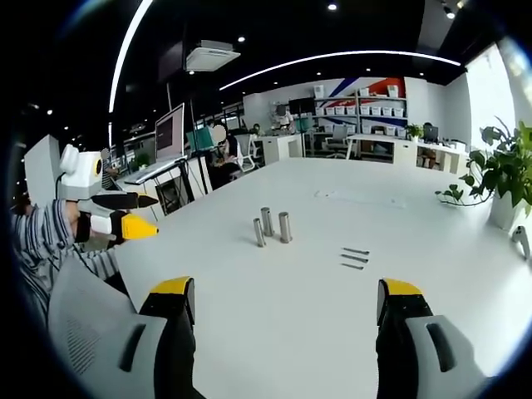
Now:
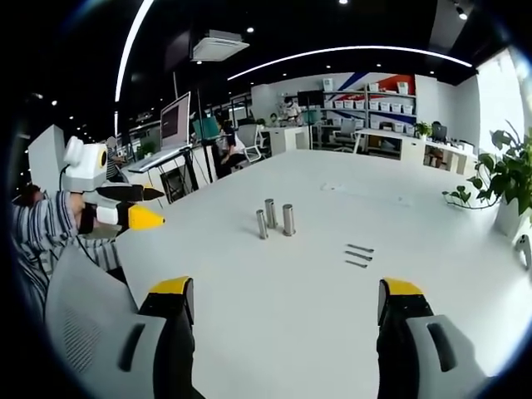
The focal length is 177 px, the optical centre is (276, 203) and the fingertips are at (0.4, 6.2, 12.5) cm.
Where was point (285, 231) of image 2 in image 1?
[282, 238]
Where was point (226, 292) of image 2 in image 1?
[226, 298]
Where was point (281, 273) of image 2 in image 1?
[279, 279]
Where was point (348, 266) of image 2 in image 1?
[344, 269]
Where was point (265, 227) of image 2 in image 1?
[262, 235]
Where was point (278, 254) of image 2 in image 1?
[275, 261]
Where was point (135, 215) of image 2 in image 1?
[128, 225]
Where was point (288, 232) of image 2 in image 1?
[285, 239]
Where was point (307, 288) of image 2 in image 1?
[305, 292]
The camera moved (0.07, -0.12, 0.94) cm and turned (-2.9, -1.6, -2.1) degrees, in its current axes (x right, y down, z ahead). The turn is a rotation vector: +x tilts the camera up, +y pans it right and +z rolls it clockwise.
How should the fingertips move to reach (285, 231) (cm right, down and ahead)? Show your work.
In image 1: (282, 238)
Lens distortion: small
Corrected for the turn = (282, 238) rotated by (2.9, 1.6, 2.1) degrees = (286, 229)
Shift in y = 229 - 231 = -2 px, too small to triangulate
Depth ~ 36.0 cm
Right of the camera = (x - centre x) * depth / focal length = (285 - 276) * 36.0 / 177 = 1.8 cm
Down from the camera = (y - centre y) * depth / focal length = (231 - 203) * 36.0 / 177 = 5.7 cm
Offset = (right, down, depth) - fingertips = (1.8, 5.7, 36.0) - (0.4, 6.2, 12.5) = (1.4, -0.5, 23.5) cm
Between the fingers? no
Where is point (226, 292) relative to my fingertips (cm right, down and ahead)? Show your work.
In image 1: (226, 298)
Lens distortion: too large to triangulate
Depth ~ 24.1 cm
Right of the camera ~ -7.8 cm
Down from the camera ~ 13.8 cm
Offset = (right, down, depth) - fingertips = (-7.8, 13.8, 24.1) - (0.4, 6.2, 12.5) = (-8.2, 7.6, 11.6) cm
Between the fingers? no
